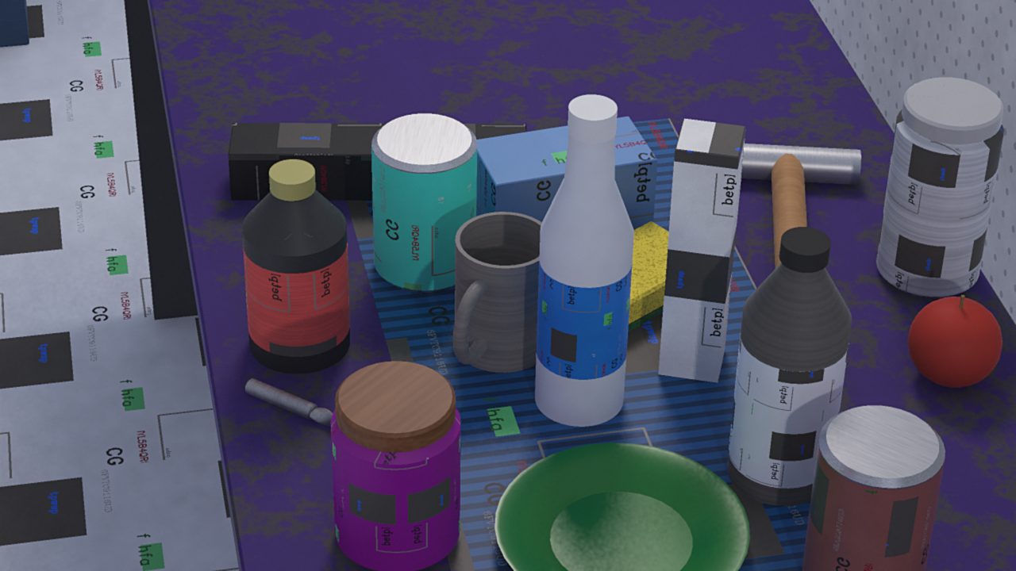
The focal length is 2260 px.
Input: Is the bottle at (296, 274) less than 0.7 meters from the camera?
Output: Nope
Input: What distance separates pixel (682, 321) from the camera?
Output: Around 1.52 meters
Input: Which one's nearer, the jar at (396, 466) or pixel (186, 307)?
Output: The jar at (396, 466)
Input: Please compute the straight-line distance between the can at (421, 198) and the bottle at (296, 274).
Output: Around 0.12 meters
Input: Could you estimate how far pixel (334, 390) is from the camera?
Output: Around 1.53 meters
Input: From the camera, how far is the box at (701, 248)?
Output: Around 1.48 meters
Input: At what distance from the camera does the can at (421, 198) appear?
Output: Around 1.57 meters
